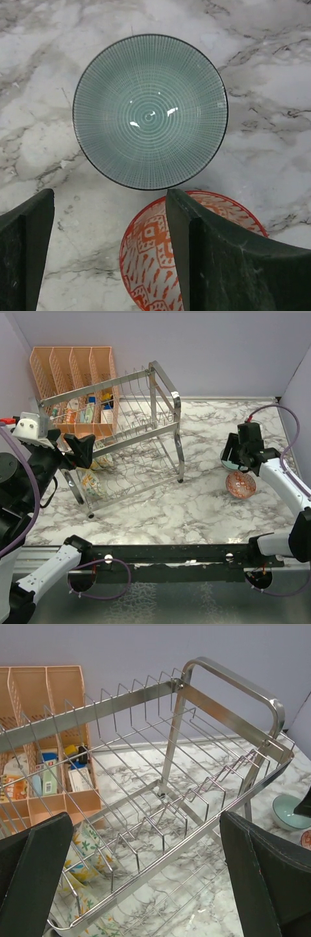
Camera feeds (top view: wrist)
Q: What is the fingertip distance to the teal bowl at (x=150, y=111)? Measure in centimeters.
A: It's 12.3 cm.
